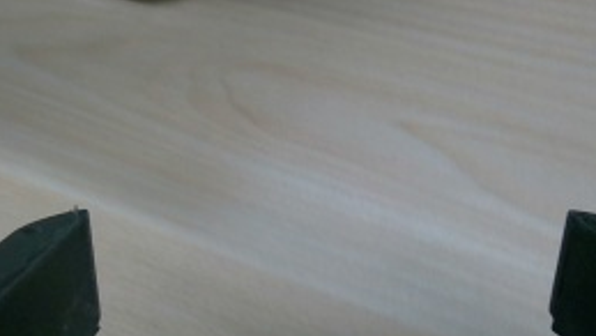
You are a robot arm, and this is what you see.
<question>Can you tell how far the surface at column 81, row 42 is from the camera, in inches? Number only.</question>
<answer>8.2</answer>
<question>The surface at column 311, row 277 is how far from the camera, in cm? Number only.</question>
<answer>15.3</answer>
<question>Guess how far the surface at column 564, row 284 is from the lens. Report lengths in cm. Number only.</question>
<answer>8.7</answer>
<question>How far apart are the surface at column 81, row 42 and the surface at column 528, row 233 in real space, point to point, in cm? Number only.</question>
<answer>18.6</answer>
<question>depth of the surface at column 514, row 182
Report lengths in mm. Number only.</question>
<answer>171</answer>
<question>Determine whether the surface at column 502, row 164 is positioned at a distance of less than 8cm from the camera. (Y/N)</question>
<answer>N</answer>
